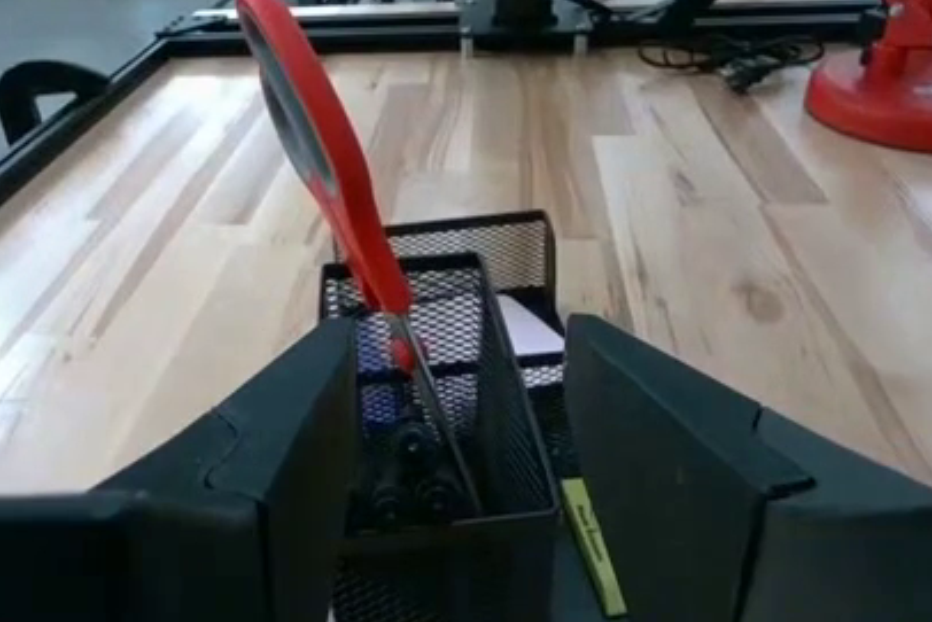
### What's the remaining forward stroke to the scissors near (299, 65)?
8.7 centimeters

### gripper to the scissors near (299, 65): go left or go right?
left

